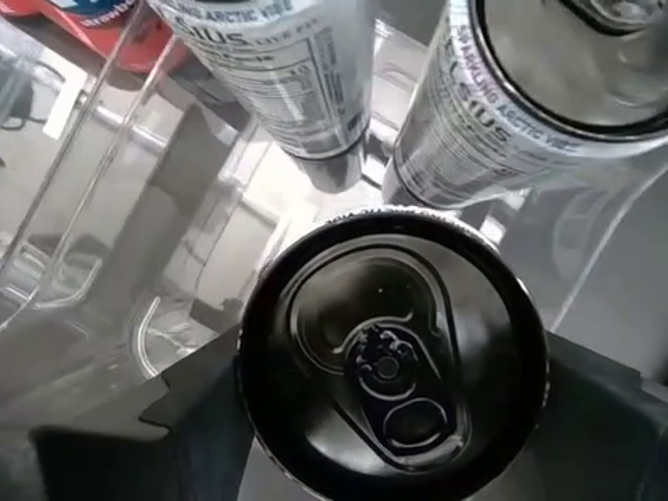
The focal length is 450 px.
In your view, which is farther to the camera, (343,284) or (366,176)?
(366,176)

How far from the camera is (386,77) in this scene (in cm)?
24.1

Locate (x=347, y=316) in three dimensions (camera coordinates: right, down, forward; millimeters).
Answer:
(3, 13, 86)

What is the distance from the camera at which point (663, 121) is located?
8.3 centimetres

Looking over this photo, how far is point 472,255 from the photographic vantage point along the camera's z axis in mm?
85

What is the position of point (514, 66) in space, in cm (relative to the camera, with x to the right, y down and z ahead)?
(3.4, -3.5, 8.4)

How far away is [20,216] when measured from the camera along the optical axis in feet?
0.844

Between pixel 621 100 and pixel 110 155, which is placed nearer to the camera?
pixel 621 100

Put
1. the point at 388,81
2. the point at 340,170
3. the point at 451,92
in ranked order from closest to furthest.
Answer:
the point at 451,92, the point at 340,170, the point at 388,81

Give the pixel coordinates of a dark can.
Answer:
(391,354)

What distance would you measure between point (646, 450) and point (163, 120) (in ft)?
0.837

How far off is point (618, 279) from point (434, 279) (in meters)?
0.204

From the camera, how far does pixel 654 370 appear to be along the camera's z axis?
239 mm

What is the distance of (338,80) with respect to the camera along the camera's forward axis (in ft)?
0.397

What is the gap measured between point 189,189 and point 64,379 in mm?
132

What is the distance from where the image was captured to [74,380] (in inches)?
10.21

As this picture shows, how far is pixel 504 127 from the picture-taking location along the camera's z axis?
0.090 m

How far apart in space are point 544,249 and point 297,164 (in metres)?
0.139
